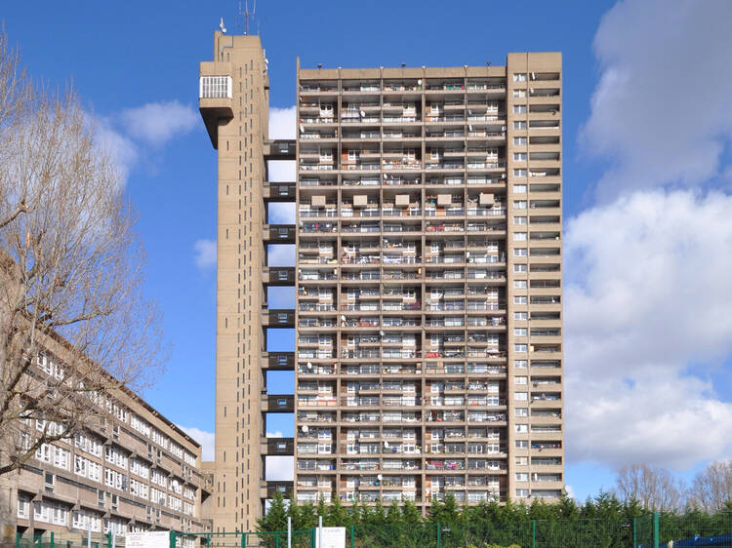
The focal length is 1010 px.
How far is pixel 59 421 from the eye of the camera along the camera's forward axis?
111 feet

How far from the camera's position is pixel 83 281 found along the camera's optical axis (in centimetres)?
3438

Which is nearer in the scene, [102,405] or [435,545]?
[102,405]

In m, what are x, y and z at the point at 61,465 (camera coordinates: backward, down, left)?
(-74.12, 14.13, 22.40)

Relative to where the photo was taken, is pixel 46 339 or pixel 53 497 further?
pixel 53 497

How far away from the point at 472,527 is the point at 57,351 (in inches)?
1046

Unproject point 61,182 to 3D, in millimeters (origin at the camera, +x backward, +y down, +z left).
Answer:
(-34656, -3144, 10507)

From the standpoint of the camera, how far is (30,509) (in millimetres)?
66750

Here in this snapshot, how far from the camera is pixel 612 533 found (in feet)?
162

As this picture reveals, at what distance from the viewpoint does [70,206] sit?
1361 inches

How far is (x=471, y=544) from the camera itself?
51.9 metres

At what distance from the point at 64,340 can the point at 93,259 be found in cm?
297

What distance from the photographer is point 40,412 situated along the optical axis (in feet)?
112

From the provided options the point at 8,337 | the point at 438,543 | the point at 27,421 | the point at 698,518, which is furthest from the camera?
the point at 27,421

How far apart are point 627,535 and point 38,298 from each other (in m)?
29.4

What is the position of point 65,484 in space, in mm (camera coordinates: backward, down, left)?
(-74625, 15601, 22262)

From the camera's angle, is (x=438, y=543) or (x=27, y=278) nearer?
(x=27, y=278)

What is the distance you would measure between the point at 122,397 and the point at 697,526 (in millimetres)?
40974

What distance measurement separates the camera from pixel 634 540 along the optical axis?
4488 centimetres

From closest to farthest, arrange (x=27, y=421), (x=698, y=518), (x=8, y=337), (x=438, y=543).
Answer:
(x=8, y=337) → (x=698, y=518) → (x=438, y=543) → (x=27, y=421)

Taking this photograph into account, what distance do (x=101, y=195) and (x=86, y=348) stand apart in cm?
544

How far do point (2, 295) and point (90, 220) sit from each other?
3973 millimetres

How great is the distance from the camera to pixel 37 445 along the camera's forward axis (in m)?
32.3
